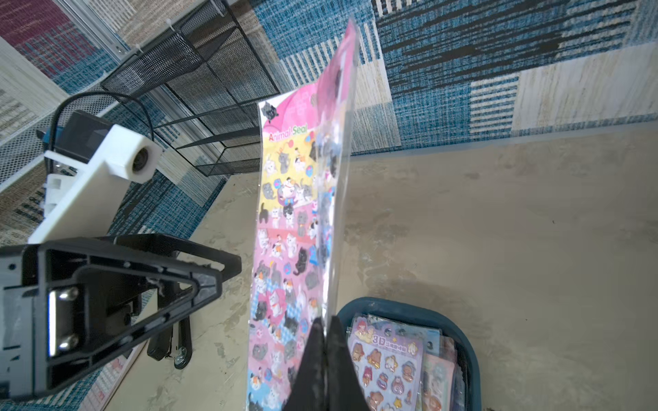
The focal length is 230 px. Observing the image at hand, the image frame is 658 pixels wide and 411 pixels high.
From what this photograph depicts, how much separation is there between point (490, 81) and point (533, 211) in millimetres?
224

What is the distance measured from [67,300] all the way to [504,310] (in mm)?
413

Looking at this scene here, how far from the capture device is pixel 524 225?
0.346 metres

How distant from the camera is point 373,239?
0.439m

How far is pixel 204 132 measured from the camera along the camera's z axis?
752mm

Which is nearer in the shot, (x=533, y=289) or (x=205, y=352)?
(x=533, y=289)

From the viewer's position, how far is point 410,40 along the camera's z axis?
407mm

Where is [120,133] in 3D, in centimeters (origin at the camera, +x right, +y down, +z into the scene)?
(-14.5, -4.6, 16.3)

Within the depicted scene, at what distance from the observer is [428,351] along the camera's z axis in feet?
0.912

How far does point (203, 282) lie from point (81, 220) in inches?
3.47

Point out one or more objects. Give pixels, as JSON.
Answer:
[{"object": "stapler", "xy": [170, 341]}]

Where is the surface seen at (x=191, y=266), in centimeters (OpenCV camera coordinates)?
(-8.1, 3.5, 14.0)

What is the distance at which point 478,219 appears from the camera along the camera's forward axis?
0.380 m

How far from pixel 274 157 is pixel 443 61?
0.421 m

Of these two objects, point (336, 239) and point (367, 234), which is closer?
point (336, 239)

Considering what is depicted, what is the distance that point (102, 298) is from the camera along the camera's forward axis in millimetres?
127

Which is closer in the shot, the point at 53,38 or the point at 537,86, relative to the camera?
the point at 537,86

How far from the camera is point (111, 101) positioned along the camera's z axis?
1.792 ft
